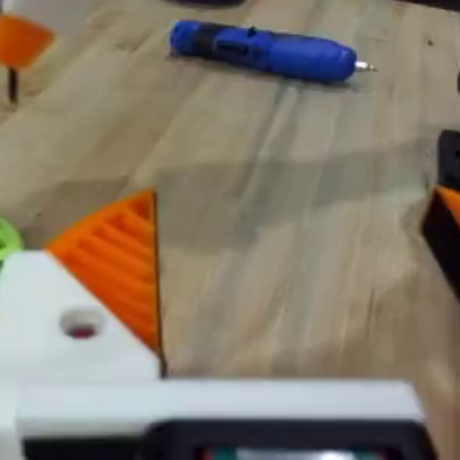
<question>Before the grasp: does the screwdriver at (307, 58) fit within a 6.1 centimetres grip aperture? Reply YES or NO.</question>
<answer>YES</answer>
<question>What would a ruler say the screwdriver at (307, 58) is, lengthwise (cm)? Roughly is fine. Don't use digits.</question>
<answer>twenty-four centimetres</answer>
